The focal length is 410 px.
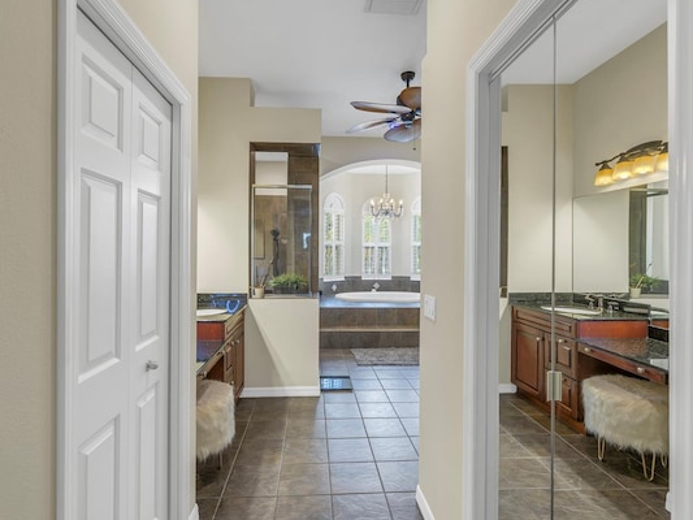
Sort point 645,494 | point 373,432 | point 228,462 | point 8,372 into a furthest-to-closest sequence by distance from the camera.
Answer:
1. point 373,432
2. point 228,462
3. point 645,494
4. point 8,372

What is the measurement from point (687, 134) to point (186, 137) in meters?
1.85

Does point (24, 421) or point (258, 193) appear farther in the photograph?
point (258, 193)

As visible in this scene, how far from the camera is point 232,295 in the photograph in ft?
13.5

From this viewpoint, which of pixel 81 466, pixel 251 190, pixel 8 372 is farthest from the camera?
pixel 251 190

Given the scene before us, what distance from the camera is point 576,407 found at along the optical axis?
1278 mm

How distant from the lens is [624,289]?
104 centimetres

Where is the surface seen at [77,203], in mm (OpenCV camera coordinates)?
(-683, -143, 1018)

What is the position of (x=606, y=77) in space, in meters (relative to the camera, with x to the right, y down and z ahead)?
(0.72, -0.50, 1.16)

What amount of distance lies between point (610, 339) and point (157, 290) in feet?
5.43

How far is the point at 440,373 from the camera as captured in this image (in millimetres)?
2017

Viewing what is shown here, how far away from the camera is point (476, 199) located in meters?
1.62

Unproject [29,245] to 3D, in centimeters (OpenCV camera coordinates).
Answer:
(-69, -3, 86)

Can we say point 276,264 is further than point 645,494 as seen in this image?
Yes

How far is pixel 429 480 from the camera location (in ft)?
7.04

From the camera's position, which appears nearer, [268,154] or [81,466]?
[81,466]

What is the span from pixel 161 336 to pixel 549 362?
155 cm

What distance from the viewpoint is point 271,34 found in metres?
3.33

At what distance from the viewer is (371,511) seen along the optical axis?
2257 mm

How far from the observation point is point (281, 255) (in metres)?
4.43

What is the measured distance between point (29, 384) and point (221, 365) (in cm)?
260

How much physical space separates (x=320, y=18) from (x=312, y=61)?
69cm

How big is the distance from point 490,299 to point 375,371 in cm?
366
